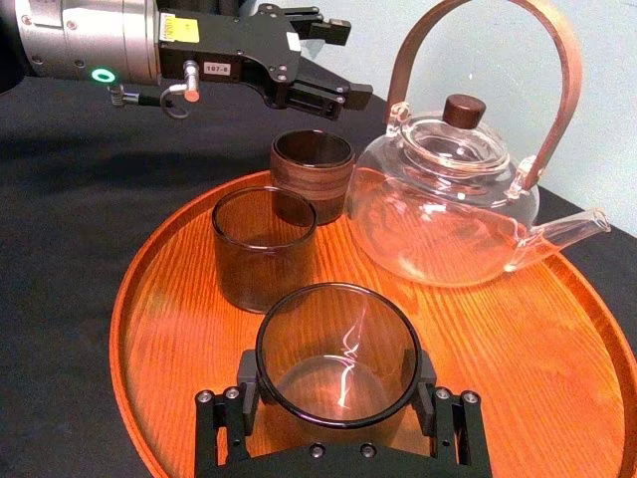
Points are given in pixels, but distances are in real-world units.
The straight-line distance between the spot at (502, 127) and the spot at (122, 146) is 0.446 m.
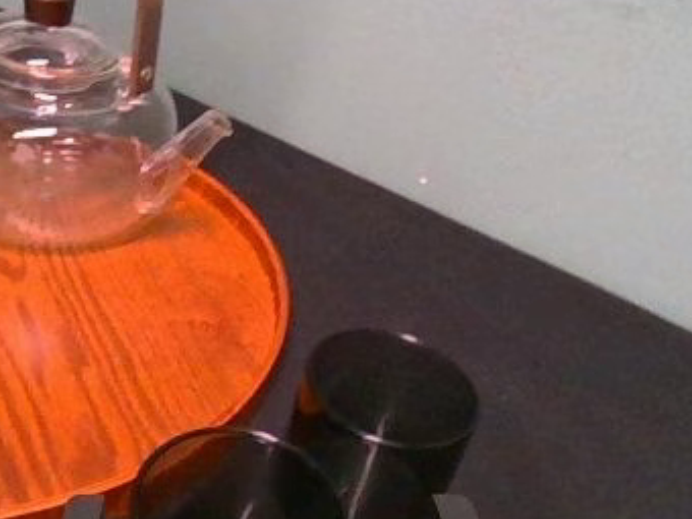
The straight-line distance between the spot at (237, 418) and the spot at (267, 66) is 0.346 m.
